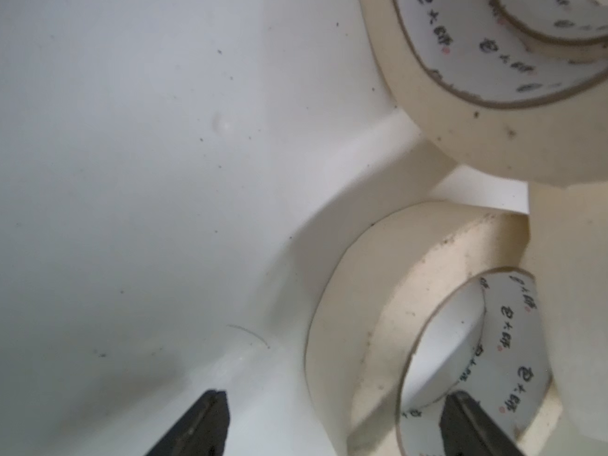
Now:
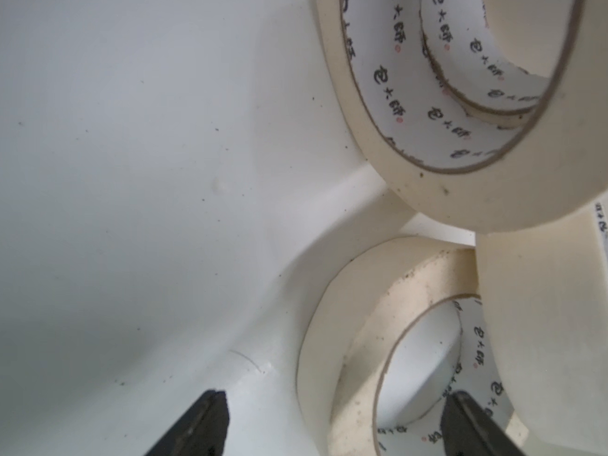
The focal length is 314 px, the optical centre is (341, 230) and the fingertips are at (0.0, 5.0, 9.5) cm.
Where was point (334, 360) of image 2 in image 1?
[355, 337]
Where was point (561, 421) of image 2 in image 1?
out of view
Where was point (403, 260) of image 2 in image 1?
[438, 225]
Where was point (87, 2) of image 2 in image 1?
out of view
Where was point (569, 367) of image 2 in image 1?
out of view
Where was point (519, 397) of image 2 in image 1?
[571, 386]
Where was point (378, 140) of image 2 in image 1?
[418, 75]
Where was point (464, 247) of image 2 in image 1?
[510, 213]
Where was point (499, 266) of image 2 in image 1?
[563, 231]
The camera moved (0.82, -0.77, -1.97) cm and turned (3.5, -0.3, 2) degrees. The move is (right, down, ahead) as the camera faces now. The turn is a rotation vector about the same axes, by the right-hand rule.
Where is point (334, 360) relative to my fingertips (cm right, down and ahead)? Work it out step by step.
Match in image 1: (355, 337)
Lens distortion: small
With the camera's turn undone = (355, 337) rotated by (-3.5, 0.3, -2) degrees = (361, 358)
Shift in x = 361 - 334 = 27 px
Pixels from centre = 361 - 341 = 20 px
Depth = (focal length · move right - pixels from centre · move ahead) / shift = (314 · 0.82 - 20 · (-1.97)) / 27 = (257.48 - (-39.4)) / 27 = 296.88 / 27 = 11.0 cm
Right of the camera ≈ -0.3 cm
Down from the camera ≈ 4.3 cm
Offset = (right, down, depth) - fingertips = (-0.3, 4.3, 11.0) - (0.0, 5.0, 9.5) = (-0.3, -0.7, 1.5) cm
Between the fingers? no
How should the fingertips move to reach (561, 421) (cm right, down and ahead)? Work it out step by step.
Match in image 1: out of view, so can't triangulate
Depth ≈ 10.6 cm
Right of the camera ≈ 7.5 cm
Down from the camera ≈ 6.1 cm
Offset = (right, down, depth) - fingertips = (7.5, 6.1, 10.6) - (0.0, 5.0, 9.5) = (7.5, 1.1, 1.1) cm
Between the fingers? no
